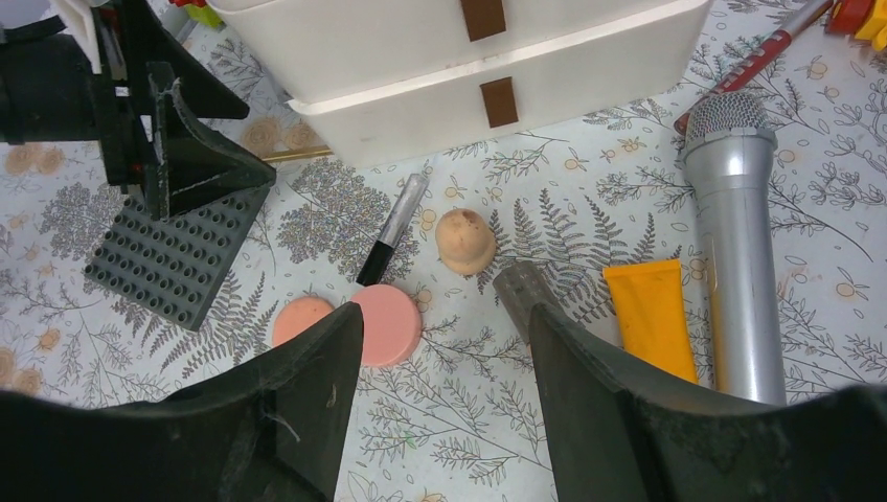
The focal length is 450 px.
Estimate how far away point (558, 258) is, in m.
0.304
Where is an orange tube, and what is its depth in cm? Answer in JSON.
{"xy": [644, 284], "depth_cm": 27.6}
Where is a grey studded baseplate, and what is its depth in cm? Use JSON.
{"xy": [161, 261], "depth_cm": 36.6}
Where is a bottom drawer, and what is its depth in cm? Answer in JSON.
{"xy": [617, 62], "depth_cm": 28.1}
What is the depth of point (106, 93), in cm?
22.9
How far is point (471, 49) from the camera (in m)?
0.259
